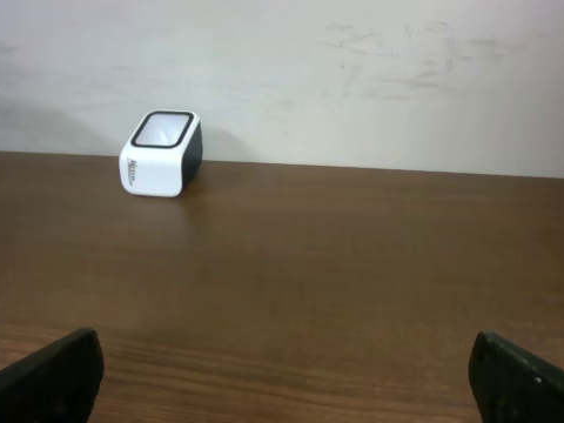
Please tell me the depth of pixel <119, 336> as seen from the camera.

31.9 centimeters

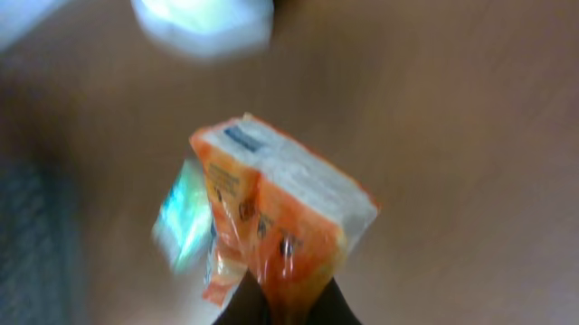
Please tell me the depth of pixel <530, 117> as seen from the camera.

14.4 centimeters

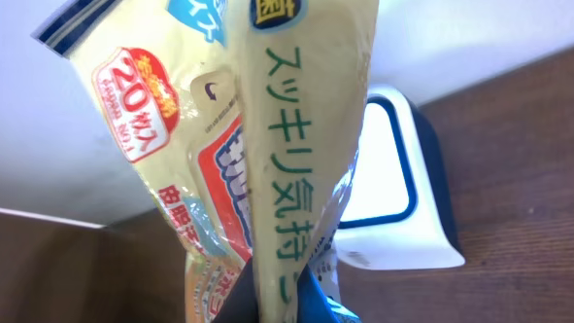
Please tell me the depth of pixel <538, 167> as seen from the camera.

22.0 centimeters

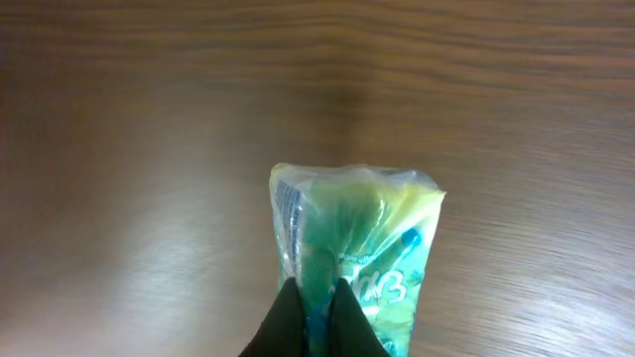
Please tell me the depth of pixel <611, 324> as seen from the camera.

14.3 centimeters

